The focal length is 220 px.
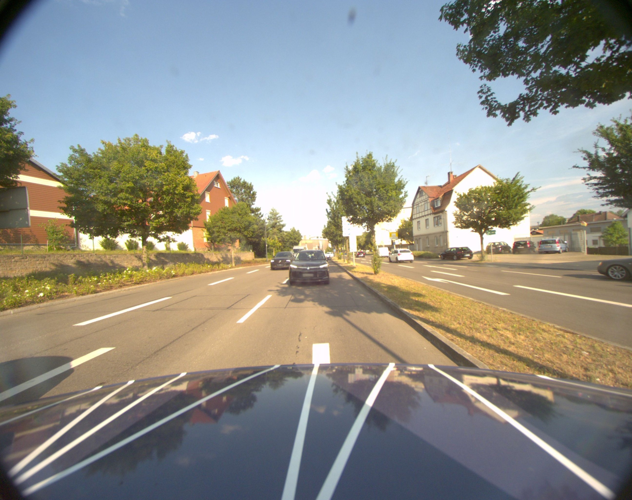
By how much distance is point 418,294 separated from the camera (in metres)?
7.27

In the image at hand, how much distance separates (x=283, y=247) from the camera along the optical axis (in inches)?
1975

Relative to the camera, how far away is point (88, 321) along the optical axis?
5913 millimetres

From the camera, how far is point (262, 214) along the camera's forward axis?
4296 cm

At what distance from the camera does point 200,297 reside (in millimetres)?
8574

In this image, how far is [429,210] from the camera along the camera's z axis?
35.7 m

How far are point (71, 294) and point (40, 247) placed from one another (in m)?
14.9

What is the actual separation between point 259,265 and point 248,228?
4.67 meters

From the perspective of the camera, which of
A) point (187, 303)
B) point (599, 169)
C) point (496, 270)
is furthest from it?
point (496, 270)

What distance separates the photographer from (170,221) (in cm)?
1707

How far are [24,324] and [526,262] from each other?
2822 cm

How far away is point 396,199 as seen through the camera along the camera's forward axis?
1027 centimetres

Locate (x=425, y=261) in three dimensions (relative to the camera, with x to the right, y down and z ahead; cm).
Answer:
(1239, 108, 2543)

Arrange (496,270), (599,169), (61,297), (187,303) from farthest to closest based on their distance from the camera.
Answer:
(496,270) → (599,169) → (61,297) → (187,303)

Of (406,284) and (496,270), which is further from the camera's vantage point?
(496,270)

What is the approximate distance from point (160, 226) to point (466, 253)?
27.6m

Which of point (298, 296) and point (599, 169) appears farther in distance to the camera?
point (599, 169)

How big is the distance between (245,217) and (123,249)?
12.7 meters

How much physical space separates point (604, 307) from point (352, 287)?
7.08m

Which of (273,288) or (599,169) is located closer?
(273,288)

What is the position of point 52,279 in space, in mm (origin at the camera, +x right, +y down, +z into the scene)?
(-12281, 1237, 10291)

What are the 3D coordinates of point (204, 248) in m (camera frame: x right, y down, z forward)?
(-16.23, -0.58, 32.01)

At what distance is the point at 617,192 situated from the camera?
1119 centimetres
